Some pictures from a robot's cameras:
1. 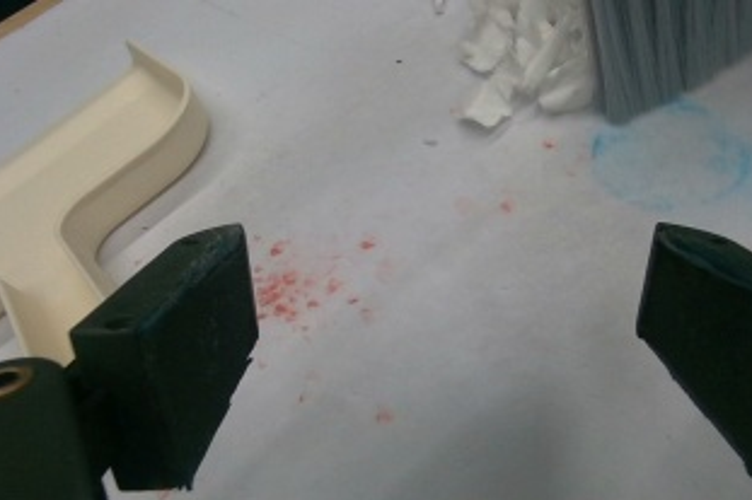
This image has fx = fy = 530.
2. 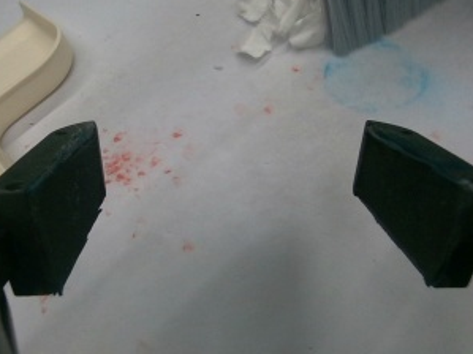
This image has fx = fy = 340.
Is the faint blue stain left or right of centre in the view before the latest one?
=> right
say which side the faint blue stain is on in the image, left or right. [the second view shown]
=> right
